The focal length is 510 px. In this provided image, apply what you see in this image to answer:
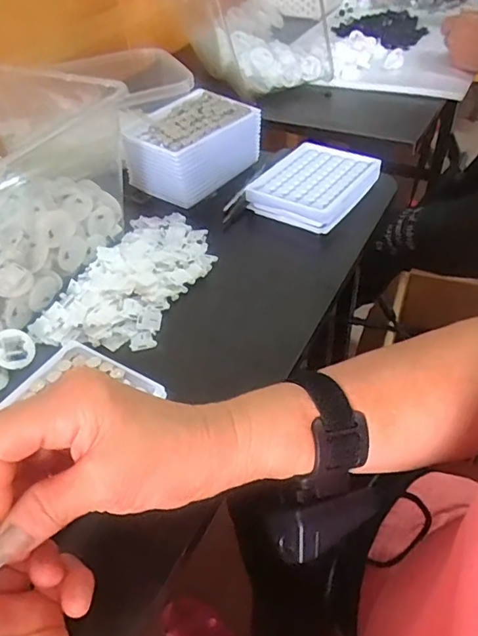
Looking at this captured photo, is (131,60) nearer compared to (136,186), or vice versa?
(136,186)

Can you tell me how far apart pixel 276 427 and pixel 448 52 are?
0.756 metres

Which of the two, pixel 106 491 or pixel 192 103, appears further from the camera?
pixel 192 103

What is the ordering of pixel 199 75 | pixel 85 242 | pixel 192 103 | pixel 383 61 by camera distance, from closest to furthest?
pixel 85 242
pixel 192 103
pixel 383 61
pixel 199 75

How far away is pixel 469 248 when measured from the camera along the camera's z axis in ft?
2.908

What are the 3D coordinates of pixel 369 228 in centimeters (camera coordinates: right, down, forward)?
(13.6, -9.4, 53.1)

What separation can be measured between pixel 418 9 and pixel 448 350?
37.51 inches

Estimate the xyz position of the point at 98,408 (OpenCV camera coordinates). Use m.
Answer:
(-0.064, 0.041, 0.230)

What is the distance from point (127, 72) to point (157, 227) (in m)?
0.300

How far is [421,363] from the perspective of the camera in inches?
12.91

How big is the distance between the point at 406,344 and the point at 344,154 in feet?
1.021

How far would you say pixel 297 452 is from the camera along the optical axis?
0.276 m

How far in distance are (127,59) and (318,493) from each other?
0.622 meters

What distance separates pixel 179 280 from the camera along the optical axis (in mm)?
461

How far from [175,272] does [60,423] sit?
0.255 metres

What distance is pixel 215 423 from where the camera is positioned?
0.263 metres

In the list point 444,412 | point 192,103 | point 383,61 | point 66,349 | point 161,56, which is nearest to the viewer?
point 444,412

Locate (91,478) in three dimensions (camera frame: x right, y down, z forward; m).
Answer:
(-0.066, 0.072, 0.229)

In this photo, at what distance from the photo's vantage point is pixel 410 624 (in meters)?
0.305

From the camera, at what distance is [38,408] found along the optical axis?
0.229 m

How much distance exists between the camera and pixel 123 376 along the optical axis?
0.382 metres

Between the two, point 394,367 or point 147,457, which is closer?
point 147,457

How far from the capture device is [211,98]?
1.899 feet
